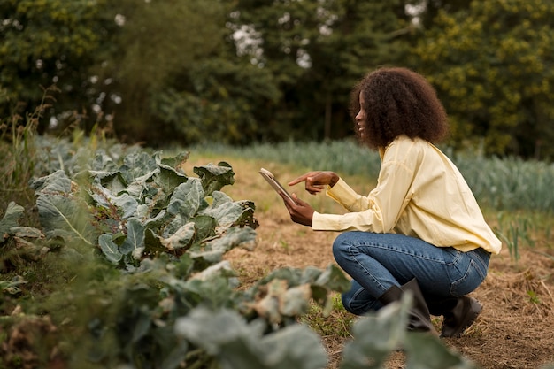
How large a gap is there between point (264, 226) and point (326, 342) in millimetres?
2607

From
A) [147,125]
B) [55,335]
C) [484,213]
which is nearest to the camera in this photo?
[55,335]

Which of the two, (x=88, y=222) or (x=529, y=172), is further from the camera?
(x=529, y=172)

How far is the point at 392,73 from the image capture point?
2635 millimetres

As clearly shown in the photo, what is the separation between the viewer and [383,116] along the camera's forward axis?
2584mm

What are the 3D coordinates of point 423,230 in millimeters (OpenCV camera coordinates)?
(577, 181, 2547)

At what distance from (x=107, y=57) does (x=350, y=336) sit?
1380 centimetres

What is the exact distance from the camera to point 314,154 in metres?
9.30

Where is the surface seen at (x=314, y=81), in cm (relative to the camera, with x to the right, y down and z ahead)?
(119, -326, 2052)

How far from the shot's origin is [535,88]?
17.6m

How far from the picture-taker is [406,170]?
8.05 ft

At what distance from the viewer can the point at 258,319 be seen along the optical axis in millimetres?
1660

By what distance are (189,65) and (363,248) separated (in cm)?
1523

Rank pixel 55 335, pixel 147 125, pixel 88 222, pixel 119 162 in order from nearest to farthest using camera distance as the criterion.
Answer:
1. pixel 55 335
2. pixel 88 222
3. pixel 119 162
4. pixel 147 125

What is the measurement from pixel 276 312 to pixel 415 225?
111 cm

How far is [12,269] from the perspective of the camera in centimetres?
288

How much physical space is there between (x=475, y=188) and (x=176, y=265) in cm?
585

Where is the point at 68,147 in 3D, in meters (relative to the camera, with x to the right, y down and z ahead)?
(-1.71, -0.31, 5.30)

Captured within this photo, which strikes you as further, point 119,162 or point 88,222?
point 119,162

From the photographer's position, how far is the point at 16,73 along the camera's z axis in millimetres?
15312

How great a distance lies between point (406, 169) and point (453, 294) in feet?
1.88

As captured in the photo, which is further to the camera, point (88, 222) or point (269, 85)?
point (269, 85)

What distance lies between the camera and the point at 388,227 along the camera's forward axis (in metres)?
2.48
